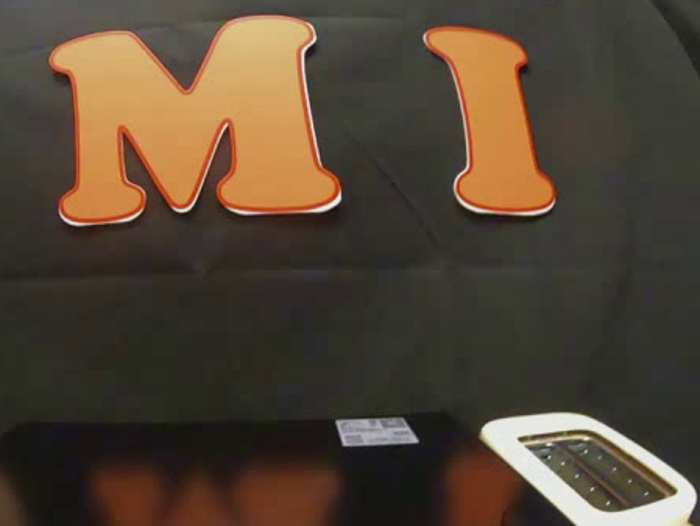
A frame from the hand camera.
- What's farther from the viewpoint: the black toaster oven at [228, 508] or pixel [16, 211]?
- pixel [16, 211]
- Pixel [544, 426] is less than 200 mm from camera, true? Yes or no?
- no
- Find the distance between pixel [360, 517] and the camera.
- ~186 mm
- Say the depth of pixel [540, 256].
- ~654 mm
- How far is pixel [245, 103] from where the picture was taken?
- ~590 mm
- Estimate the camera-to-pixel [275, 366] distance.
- ~590 mm
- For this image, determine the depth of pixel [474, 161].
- ~638 mm
